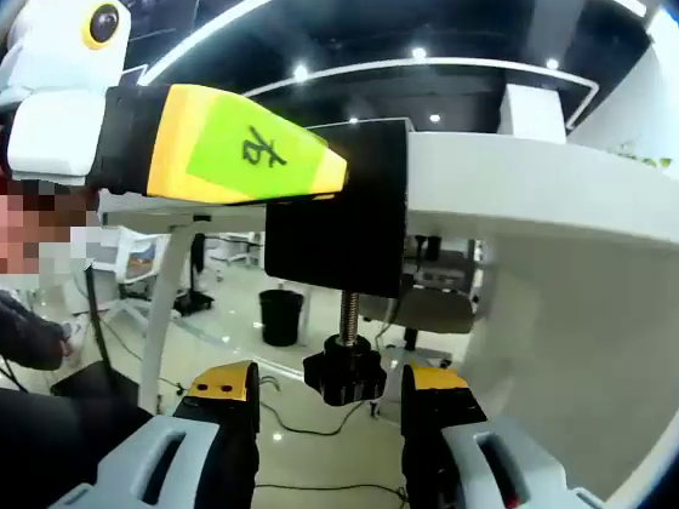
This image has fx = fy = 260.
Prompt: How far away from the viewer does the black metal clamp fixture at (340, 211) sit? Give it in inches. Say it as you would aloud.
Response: three inches

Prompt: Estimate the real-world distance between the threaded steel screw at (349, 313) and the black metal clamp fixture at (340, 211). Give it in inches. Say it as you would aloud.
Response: two inches

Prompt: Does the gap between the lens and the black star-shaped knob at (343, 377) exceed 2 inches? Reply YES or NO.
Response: YES

